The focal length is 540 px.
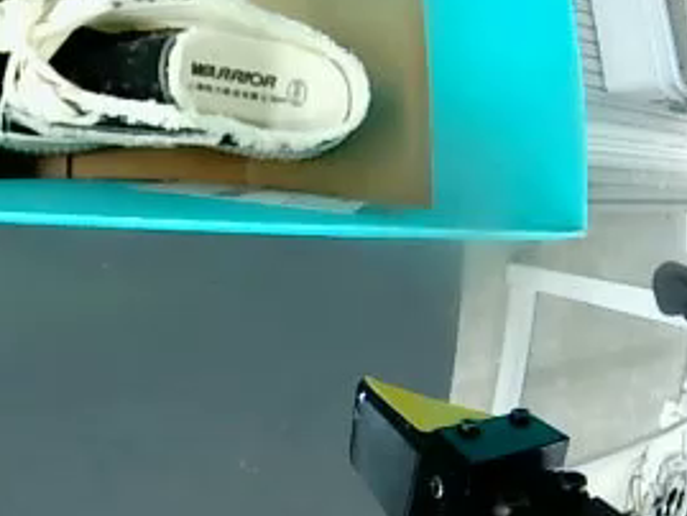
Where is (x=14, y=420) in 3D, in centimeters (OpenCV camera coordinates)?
(-21.6, 11.9, 30.8)

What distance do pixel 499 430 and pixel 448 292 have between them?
0.315 m

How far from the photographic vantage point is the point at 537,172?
0.284m

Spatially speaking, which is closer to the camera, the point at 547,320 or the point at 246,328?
the point at 246,328

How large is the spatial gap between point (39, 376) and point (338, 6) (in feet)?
1.073

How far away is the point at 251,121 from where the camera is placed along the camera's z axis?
0.303 metres

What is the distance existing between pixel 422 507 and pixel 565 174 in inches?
8.45

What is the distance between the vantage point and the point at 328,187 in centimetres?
35.8

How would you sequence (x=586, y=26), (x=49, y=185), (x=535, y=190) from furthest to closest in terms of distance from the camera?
1. (x=586, y=26)
2. (x=535, y=190)
3. (x=49, y=185)

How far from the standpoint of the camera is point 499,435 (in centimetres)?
9.2

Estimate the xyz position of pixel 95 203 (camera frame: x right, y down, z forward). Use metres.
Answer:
(-0.099, -0.022, 0.199)

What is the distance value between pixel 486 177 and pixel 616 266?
1210mm

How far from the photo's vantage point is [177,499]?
0.355 metres

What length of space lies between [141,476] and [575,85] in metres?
0.364

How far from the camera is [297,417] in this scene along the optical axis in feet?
1.235

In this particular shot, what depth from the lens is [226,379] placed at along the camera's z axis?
0.355 metres

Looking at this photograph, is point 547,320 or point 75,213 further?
point 547,320

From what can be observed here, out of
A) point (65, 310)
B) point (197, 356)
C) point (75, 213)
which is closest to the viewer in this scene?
point (75, 213)

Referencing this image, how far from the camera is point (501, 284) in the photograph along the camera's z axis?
1.420 m

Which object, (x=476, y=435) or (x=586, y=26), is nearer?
(x=476, y=435)

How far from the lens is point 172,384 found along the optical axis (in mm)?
343

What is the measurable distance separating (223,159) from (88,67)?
110 mm

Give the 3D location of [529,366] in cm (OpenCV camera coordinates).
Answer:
(51.8, 29.0, 138.1)
